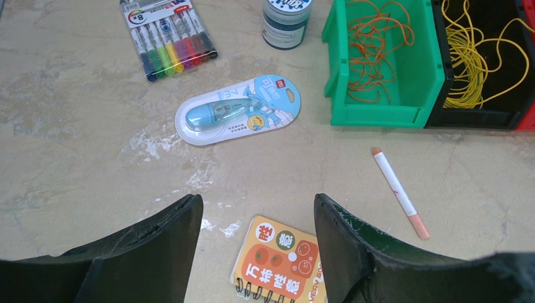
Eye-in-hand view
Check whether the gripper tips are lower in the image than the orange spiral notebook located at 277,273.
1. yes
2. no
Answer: 2.
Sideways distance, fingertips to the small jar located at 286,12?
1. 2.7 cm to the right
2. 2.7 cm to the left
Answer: 1.
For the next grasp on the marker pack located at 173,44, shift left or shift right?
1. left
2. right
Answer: 1.
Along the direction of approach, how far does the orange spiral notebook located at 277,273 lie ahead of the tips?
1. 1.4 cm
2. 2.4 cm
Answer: 2.
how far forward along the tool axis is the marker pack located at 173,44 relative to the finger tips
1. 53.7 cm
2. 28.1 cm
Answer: 2.
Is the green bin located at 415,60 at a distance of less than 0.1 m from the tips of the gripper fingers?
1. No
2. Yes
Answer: 1.
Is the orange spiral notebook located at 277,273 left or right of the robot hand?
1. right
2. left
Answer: 1.
